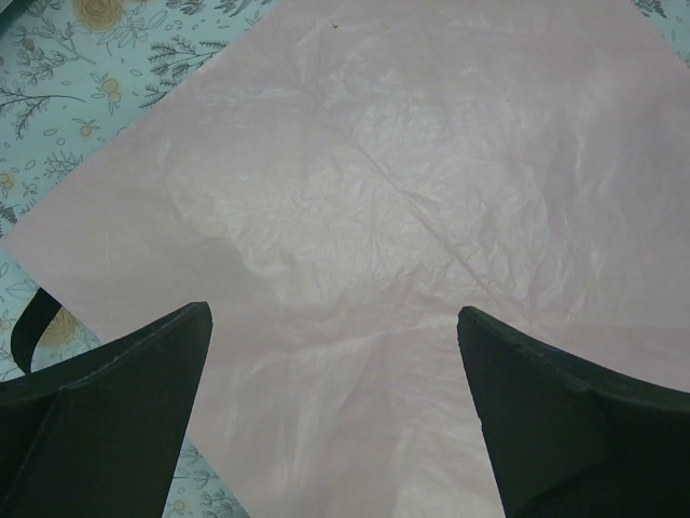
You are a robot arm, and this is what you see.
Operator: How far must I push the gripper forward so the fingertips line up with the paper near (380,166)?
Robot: 21.5 centimeters
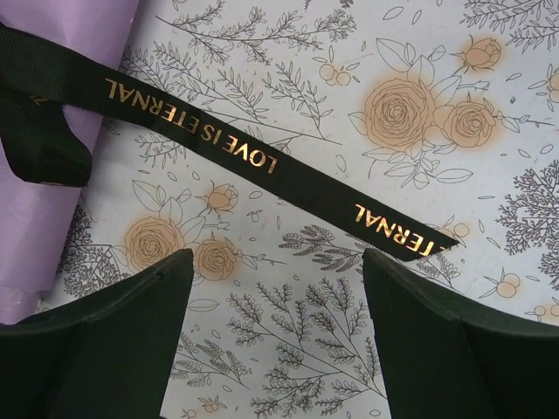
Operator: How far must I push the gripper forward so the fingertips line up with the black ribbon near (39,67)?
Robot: 7.2 centimeters
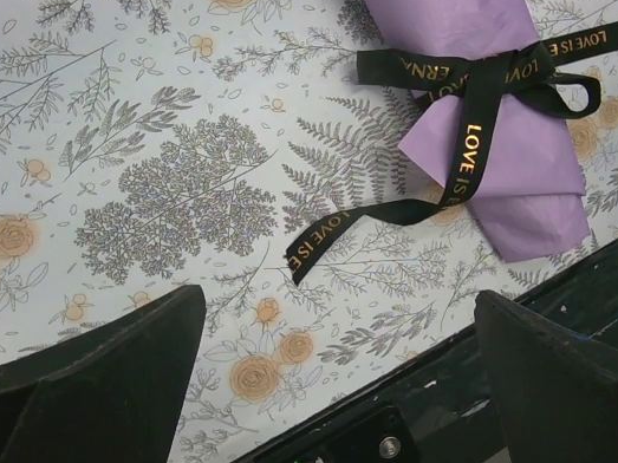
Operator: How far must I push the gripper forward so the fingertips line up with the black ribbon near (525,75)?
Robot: 21.9 centimeters
